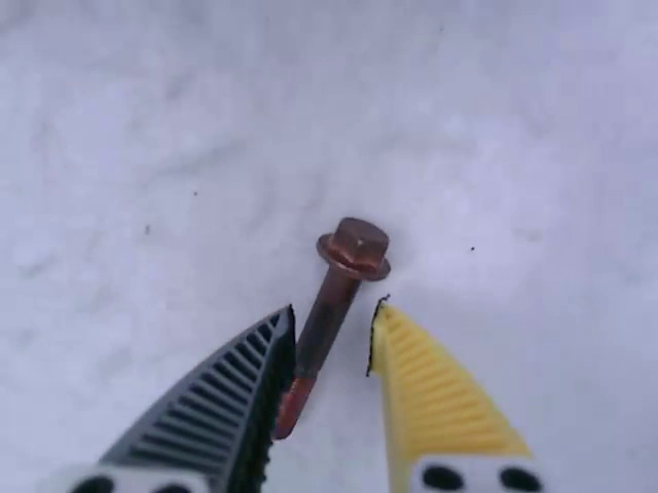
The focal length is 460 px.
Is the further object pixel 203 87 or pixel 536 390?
pixel 536 390

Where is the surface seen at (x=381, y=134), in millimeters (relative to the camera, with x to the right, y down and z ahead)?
(14, -32, 129)

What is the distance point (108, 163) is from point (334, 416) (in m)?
0.107

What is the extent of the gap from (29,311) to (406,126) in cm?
12.0

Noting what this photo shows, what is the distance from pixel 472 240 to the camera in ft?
0.468

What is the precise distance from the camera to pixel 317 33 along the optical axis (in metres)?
0.119

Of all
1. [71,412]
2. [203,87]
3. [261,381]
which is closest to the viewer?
[261,381]

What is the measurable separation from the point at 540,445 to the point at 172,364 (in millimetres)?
137

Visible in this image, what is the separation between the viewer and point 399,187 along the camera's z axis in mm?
135

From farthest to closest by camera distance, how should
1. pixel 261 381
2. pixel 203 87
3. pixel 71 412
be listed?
1. pixel 71 412
2. pixel 203 87
3. pixel 261 381

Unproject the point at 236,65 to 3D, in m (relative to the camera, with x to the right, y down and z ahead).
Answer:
(-0.024, -0.047, 0.119)

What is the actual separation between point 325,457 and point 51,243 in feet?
0.372

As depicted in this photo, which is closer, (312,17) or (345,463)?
(312,17)

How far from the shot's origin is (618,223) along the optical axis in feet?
0.474

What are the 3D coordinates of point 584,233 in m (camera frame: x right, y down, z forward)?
(0.079, -0.005, 0.145)

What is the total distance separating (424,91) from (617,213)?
2.85 inches

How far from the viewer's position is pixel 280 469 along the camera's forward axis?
0.166 metres

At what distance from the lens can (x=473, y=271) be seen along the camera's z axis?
0.147m

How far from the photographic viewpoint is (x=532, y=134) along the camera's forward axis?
13.3 cm

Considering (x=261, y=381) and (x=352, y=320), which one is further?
(x=352, y=320)

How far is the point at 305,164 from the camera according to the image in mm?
129

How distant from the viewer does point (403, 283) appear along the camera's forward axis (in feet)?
0.478

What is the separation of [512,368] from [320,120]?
4.20 inches
